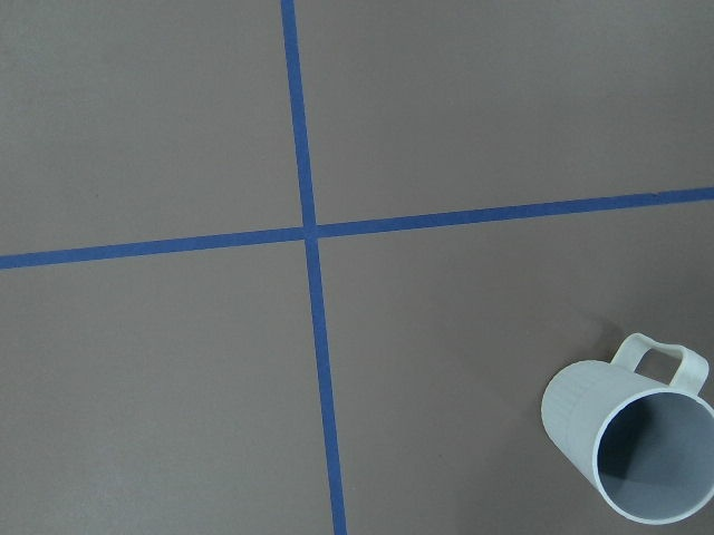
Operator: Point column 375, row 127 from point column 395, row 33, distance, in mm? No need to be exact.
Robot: around 72 mm
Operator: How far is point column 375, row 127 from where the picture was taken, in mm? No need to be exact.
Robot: around 394 mm
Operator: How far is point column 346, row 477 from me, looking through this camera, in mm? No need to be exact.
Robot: around 402 mm
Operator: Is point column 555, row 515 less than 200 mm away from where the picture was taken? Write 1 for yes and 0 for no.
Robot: 0
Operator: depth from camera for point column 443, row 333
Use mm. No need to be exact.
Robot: around 399 mm
